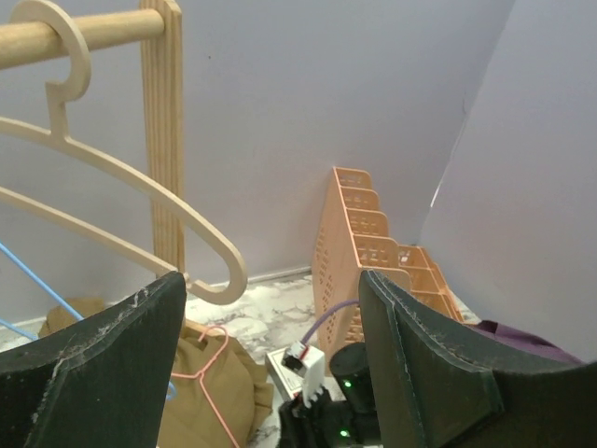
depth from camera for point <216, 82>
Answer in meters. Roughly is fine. 0.65 metres.
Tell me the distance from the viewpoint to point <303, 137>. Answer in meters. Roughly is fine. 0.79 metres.
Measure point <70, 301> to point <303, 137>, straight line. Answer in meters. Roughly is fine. 0.53 metres.
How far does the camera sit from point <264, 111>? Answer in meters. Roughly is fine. 0.72 metres.
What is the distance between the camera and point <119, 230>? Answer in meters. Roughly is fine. 0.73 metres.
